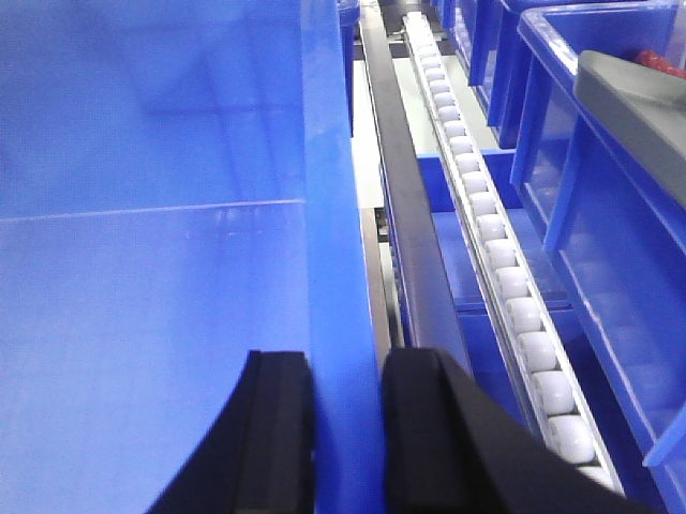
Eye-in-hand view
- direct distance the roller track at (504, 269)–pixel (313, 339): 37.8 cm
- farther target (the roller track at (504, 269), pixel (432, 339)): the roller track at (504, 269)
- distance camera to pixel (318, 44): 23.3 cm
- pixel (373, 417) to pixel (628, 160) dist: 26.8 cm
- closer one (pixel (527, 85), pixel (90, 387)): pixel (90, 387)
